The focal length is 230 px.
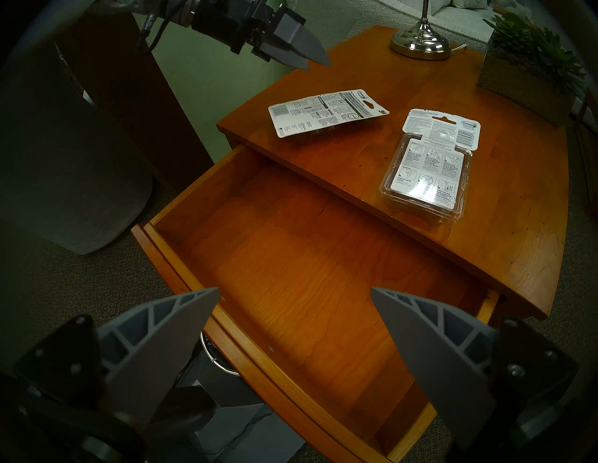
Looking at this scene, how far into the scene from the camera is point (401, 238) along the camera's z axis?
351 millimetres

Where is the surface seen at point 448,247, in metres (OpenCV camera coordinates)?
(0.165, 0.019, 0.231)

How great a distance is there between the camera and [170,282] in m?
0.282

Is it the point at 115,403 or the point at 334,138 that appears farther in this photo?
the point at 334,138

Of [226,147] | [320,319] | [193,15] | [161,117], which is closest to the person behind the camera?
[193,15]

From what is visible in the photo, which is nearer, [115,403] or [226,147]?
[115,403]

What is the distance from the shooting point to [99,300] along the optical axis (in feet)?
3.104

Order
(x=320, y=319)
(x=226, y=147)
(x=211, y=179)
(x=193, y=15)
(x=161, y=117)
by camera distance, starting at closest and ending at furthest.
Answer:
(x=193, y=15) → (x=320, y=319) → (x=211, y=179) → (x=161, y=117) → (x=226, y=147)

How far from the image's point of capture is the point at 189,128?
0.709m

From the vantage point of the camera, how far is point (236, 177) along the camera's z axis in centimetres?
42.4

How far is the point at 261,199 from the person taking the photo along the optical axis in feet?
1.412

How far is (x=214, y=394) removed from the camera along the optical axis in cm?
53.9

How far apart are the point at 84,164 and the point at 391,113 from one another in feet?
3.662

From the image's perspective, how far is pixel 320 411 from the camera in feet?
0.640

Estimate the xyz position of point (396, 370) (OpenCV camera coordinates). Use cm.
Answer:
(12.8, 17.8, 26.3)

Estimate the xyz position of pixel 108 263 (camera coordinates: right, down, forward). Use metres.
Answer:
(-0.961, 0.176, 1.047)

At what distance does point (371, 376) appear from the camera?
0.265 metres

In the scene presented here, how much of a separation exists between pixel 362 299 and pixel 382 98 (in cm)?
34.4

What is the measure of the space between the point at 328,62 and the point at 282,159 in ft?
0.459

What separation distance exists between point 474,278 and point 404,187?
0.187 metres

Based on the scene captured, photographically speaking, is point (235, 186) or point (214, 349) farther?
point (214, 349)

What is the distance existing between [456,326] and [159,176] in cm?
89.2

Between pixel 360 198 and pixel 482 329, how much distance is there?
231 mm
